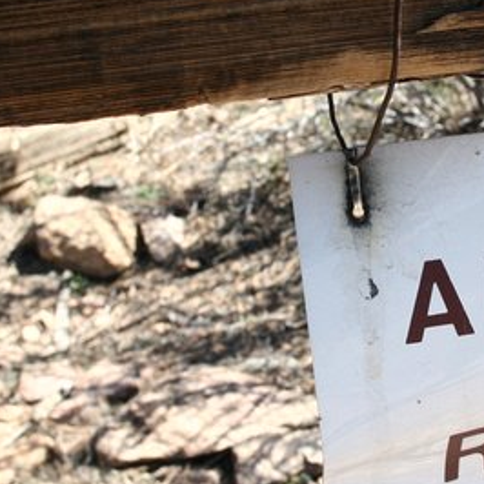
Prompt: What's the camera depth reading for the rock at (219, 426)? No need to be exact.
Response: It's about 3.4 meters away.

